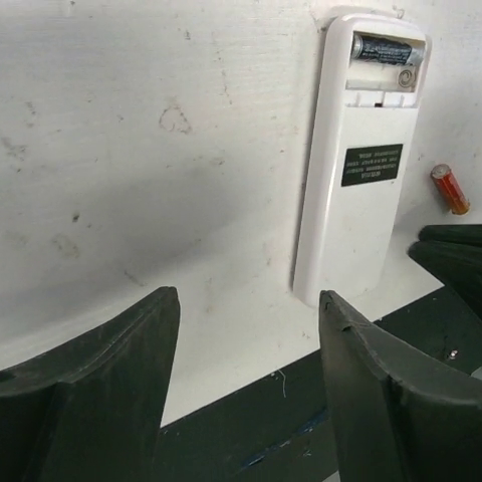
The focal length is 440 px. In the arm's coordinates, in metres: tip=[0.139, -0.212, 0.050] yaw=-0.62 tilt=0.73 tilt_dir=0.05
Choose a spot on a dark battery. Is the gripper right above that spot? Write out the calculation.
Dark battery: at (373, 49)
Spot straight below the gripper: (190, 247)
Error right in the picture ≈ 0.079 m
Error up in the picture ≈ 0.076 m
Picture right, in the arm's axes = (cos(yaw), sin(yaw)) = (cos(-0.62), sin(-0.62)) = (0.814, -0.581)
Picture up, in the arm's axes = (-sin(yaw), cos(yaw)) = (0.581, 0.814)
Move = error right × picture right + error up × picture up = 0.079 × (0.814, -0.581) + 0.076 × (0.581, 0.814) = (0.108, 0.016) m
Target = tip + move = (0.139, -0.212) + (0.108, 0.016) = (0.247, -0.196) m
Distance to move = √(0.108² + 0.016²) = 0.109 m
Lined up (within 0.02 m)? 0.109 ≥ 0.02, so no
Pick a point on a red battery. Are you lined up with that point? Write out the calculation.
Red battery: at (441, 173)
Spot straight below the gripper: (190, 247)
Error right in the picture ≈ 0.158 m
Error up in the picture ≈ 0.008 m
Picture right, in the arm's axes = (cos(yaw), sin(yaw)) = (cos(-0.62), sin(-0.62)) = (0.814, -0.581)
Picture up, in the arm's axes = (-sin(yaw), cos(yaw)) = (0.581, 0.814)
Move = error right × picture right + error up × picture up = 0.158 × (0.814, -0.581) + 0.008 × (0.581, 0.814) = (0.133, -0.085) m
Target = tip + move = (0.139, -0.212) + (0.133, -0.085) = (0.272, -0.297) m
Distance to move = √(0.133² + (-0.085)²) = 0.158 m
Lined up (within 0.02 m)? 0.158 ≥ 0.02, so no
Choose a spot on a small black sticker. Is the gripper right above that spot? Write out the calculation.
Small black sticker: at (373, 161)
Spot straight below the gripper: (190, 247)
Error right in the picture ≈ 0.084 m
Error up in the picture ≈ 0.029 m
Picture right, in the arm's axes = (cos(yaw), sin(yaw)) = (cos(-0.62), sin(-0.62)) = (0.814, -0.581)
Picture up, in the arm's axes = (-sin(yaw), cos(yaw)) = (0.581, 0.814)
Move = error right × picture right + error up × picture up = 0.084 × (0.814, -0.581) + 0.029 × (0.581, 0.814) = (0.085, -0.025) m
Target = tip + move = (0.139, -0.212) + (0.085, -0.025) = (0.224, -0.237) m
Distance to move = √(0.085² + (-0.025)²) = 0.089 m
Lined up (within 0.02 m)? 0.089 ≥ 0.02, so no
